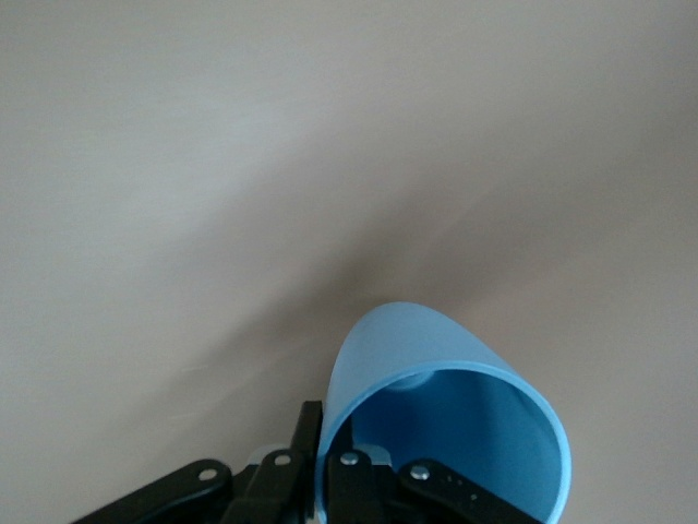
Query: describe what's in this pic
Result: A black gripper at the bottom edge is at the rim of a light blue cup lying tilted with its open end toward the camera, against a plain pale surface with soft shadows.
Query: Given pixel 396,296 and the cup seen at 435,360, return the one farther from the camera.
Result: pixel 396,296
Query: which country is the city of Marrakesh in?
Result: Marrakesh is in Morocco.
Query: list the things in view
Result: A blue cup, black gripper fingers with screws, and a plain pale surface.
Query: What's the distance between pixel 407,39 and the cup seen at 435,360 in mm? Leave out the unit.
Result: 190
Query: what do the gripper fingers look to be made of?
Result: Black plastic with metal screws
